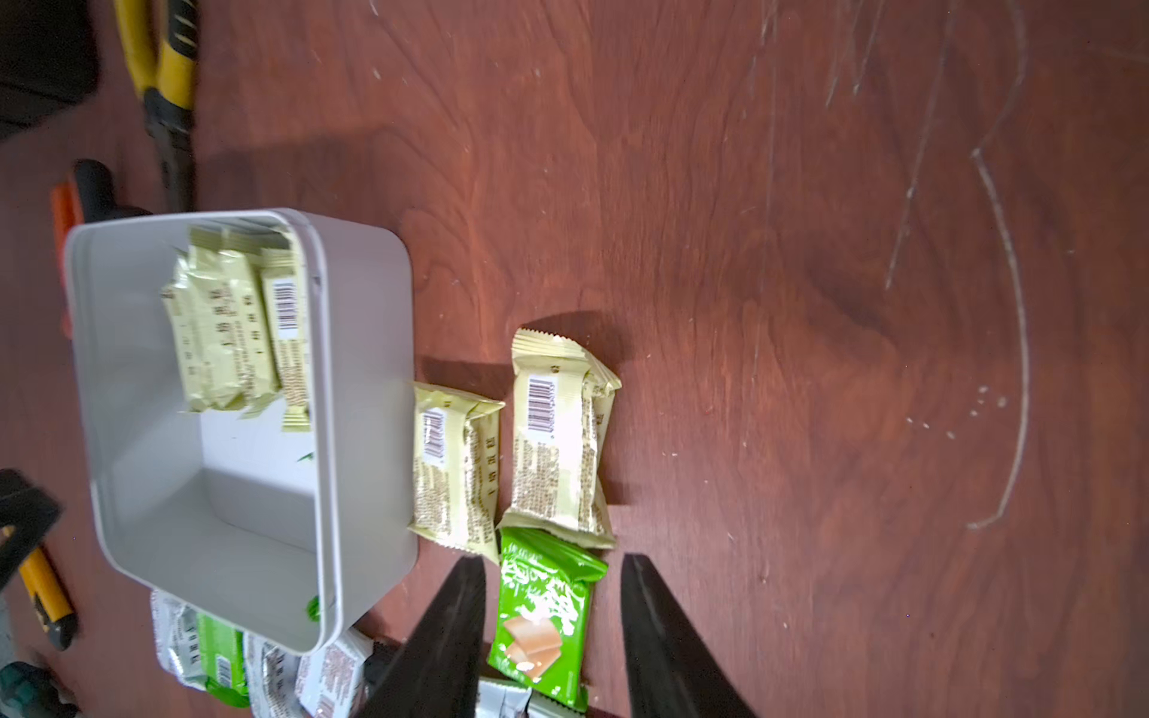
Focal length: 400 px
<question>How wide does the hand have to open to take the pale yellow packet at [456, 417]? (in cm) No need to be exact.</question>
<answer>Roughly 4cm.</answer>
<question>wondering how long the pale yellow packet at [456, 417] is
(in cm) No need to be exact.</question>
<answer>Roughly 7cm.</answer>
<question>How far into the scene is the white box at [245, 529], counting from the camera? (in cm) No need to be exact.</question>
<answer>Roughly 27cm.</answer>
